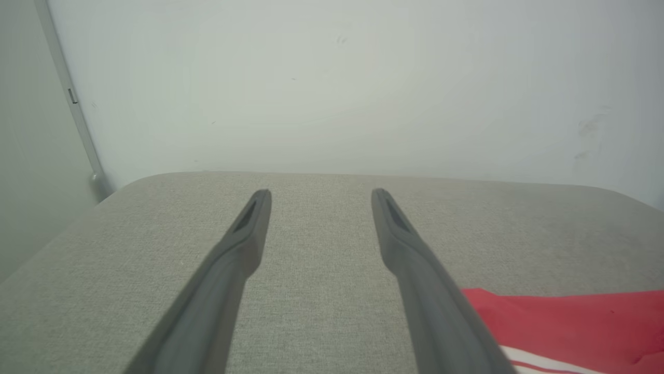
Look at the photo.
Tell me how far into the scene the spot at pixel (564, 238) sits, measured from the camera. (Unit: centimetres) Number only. 35.7
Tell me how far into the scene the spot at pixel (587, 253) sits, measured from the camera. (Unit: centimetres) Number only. 32.9
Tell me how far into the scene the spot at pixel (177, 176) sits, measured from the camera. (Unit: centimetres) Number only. 49.3
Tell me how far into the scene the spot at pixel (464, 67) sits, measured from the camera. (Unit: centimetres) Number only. 61.7
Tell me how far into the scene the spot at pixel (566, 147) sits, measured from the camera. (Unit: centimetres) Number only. 72.9
